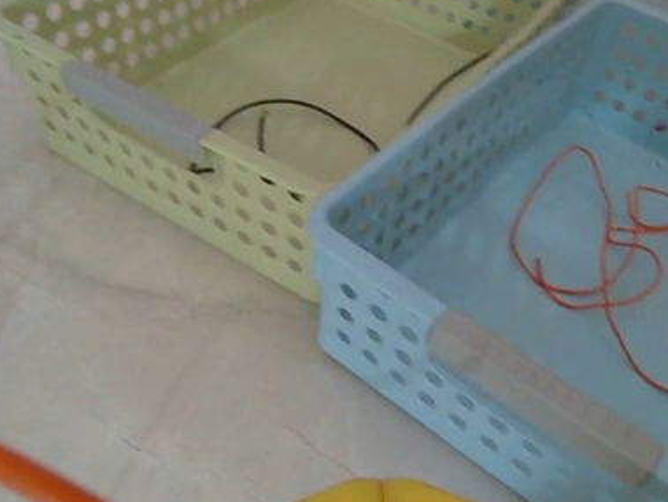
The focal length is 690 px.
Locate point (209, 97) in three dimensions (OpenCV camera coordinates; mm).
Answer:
(-77, -96, 436)

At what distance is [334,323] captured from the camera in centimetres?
28.8

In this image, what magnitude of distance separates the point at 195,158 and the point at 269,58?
20.7 cm

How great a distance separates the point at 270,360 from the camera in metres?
0.308

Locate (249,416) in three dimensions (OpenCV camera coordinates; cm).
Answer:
(-3.5, 6.9, 28.9)

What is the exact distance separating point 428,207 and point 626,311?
0.375 ft

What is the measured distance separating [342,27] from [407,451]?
0.342 m

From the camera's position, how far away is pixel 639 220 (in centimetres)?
38.8

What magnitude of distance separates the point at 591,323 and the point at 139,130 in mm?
231

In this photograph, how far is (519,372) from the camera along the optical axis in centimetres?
21.2

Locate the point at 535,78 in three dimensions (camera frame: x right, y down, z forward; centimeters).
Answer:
(11.2, -9.6, 37.7)

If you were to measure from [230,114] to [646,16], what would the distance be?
25.6cm

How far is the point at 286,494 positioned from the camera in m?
0.267

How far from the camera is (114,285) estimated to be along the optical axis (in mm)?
331

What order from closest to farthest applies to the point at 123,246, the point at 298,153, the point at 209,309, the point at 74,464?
the point at 74,464 < the point at 209,309 < the point at 123,246 < the point at 298,153

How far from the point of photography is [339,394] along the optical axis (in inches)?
11.78

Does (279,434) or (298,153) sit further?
(298,153)

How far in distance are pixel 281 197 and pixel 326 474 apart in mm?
114

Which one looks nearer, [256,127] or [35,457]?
[35,457]

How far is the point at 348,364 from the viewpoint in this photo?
300 millimetres

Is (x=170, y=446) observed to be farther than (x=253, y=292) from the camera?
No

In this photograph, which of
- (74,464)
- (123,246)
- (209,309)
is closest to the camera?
(74,464)

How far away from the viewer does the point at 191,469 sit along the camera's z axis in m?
0.271
